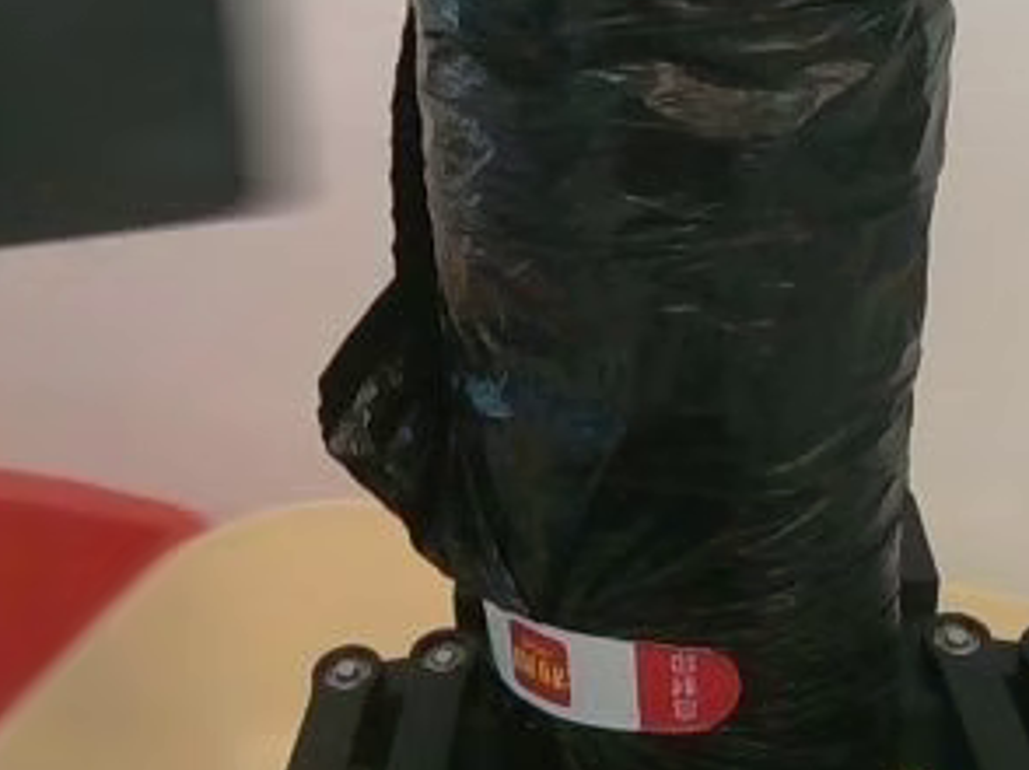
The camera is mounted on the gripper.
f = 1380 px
### Please tell me the depth of the red-and-white label as seen from the camera. In m, please.
0.128 m

### Between the red-and-white label at pixel [610, 680] and the garbage bag at pixel [663, 159], how far is it? In m, please.
0.052 m

### Longest side of the red-and-white label — how long? In m, please.
0.024 m

